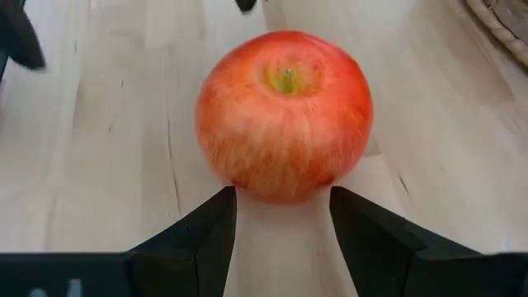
jaws-to-basket at x=501, y=13 translation:
Right by 149 mm, up by 78 mm, forward by 105 mm
end effector tip to the red apple distance:
33 mm
